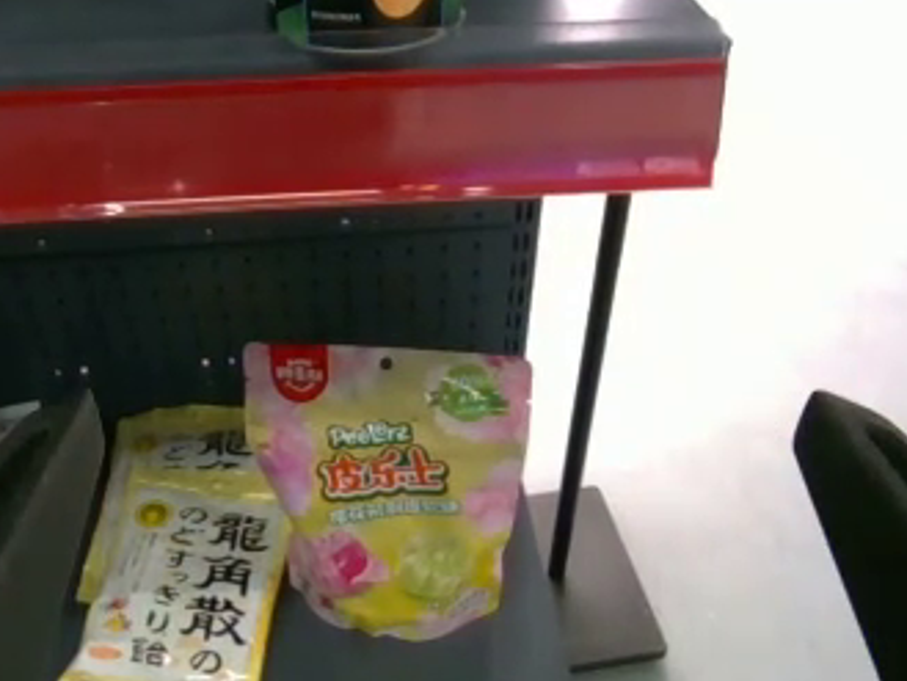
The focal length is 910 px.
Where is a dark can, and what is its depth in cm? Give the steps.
Location: (351, 4)
Edge pixels: (271, 4), (461, 4)
Size in the image = 461 - 271 = 190 px
Physical size ~ 6.1 cm
Depth = focal length * physical size / size in the image = 910 * 6.1 / 190 = 29.2 cm
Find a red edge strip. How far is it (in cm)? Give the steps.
Location: (12, 155)
Edge pixels: (107, 90), (113, 217)
Size in the image = sqrt((113 - 107)**2 + (217 - 90)**2) = 127 px
Physical size ~ 3.7 cm
Depth = focal length * physical size / size in the image = 910 * 3.7 / 127 = 26.5 cm
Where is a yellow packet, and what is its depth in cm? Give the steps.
Location: (387, 425)
Edge pixels: (275, 486), (517, 500)
Size in the image = sqrt((517 - 275)**2 + (500 - 486)**2) = 242 px
Physical size ~ 15.2 cm
Depth = focal length * physical size / size in the image = 910 * 15.2 / 242 = 57.2 cm
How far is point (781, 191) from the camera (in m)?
1.86
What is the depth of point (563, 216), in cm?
183.3
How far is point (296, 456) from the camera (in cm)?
56.3
